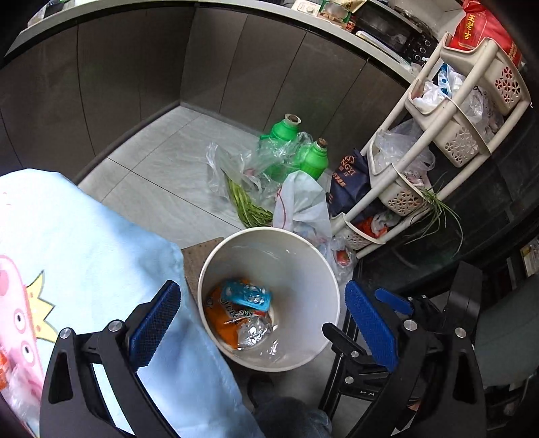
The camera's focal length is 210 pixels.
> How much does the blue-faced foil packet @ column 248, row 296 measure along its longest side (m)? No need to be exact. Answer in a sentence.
Based on the photo, the length of the blue-faced foil packet @ column 248, row 296 is estimated at 0.10 m.
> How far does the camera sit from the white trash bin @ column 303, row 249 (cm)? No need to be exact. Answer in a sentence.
The white trash bin @ column 303, row 249 appears at a camera distance of 31 cm.
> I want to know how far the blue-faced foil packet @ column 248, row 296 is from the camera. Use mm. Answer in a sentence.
The blue-faced foil packet @ column 248, row 296 appears at a camera distance of 406 mm.
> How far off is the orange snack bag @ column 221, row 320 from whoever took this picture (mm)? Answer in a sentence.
The depth of the orange snack bag @ column 221, row 320 is 384 mm.
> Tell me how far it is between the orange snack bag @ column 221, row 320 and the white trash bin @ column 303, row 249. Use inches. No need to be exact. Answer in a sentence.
The orange snack bag @ column 221, row 320 and the white trash bin @ column 303, row 249 sit about 9 in from each other.
